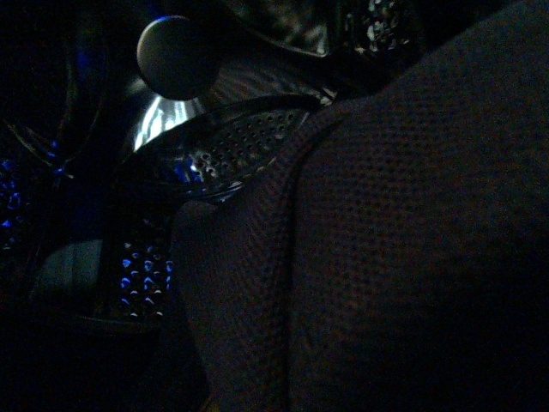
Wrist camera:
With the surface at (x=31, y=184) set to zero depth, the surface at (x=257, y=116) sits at 137 mm.
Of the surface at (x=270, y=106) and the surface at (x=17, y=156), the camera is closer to the surface at (x=17, y=156).
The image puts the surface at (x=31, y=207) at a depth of 426 mm.
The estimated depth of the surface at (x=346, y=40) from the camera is 466 mm.
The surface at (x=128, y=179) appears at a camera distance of 529 mm.
